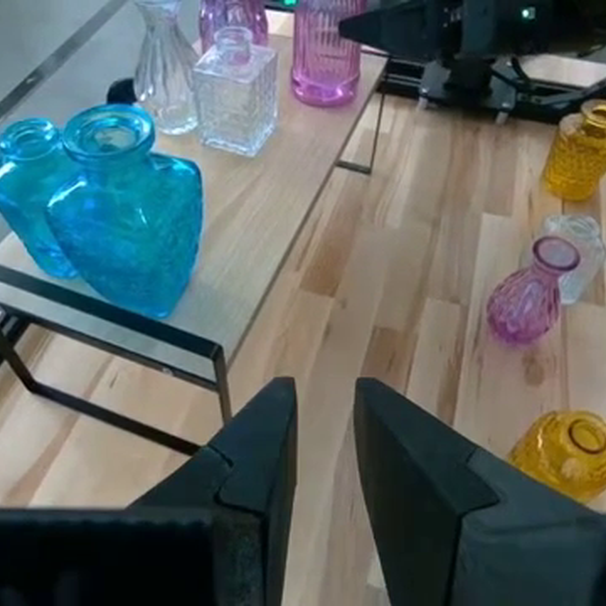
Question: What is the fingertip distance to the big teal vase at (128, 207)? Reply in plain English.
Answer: Measured at the fingertips, my distance to the big teal vase at (128, 207) is 20.6 centimetres.

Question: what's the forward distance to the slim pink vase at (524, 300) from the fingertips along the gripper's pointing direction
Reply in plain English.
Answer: The gripper's remaining advance to be level with the slim pink vase at (524, 300) is 35.4 centimetres.

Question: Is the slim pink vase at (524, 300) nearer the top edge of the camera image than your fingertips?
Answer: Yes.

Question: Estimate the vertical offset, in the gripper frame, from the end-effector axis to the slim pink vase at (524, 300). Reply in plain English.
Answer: The TCP, moving up or down in the gripper's frame to center on the slim pink vase at (524, 300), needs to go 10.1 centimetres down.

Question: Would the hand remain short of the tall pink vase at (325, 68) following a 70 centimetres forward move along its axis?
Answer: No.

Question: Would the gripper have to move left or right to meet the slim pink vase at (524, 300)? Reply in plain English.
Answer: To bring the tool in line with the slim pink vase at (524, 300), nudge it right.

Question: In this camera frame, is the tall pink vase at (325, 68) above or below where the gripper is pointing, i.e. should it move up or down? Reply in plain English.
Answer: In this camera frame, the fingers aim at the tall pink vase at (325, 68) once they move up.

